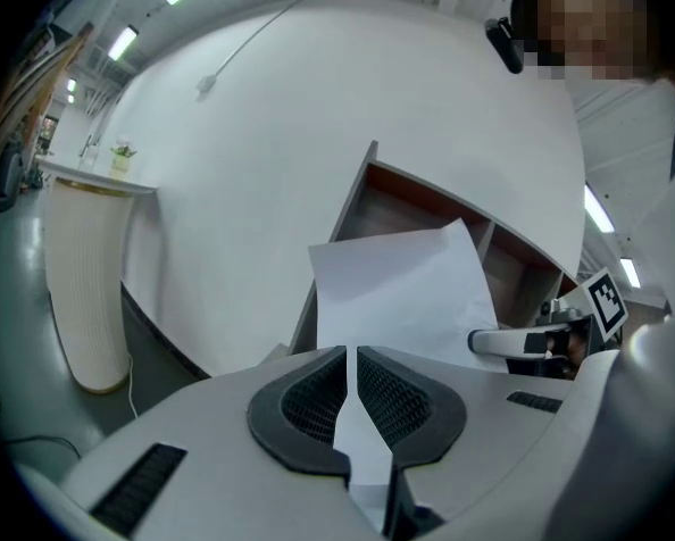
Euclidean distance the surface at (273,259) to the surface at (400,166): 46.1 centimetres
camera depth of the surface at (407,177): 30.2 centimetres
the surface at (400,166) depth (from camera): 42.0 centimetres
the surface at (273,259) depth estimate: 49.8 centimetres
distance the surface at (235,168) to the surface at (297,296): 48.1 centimetres
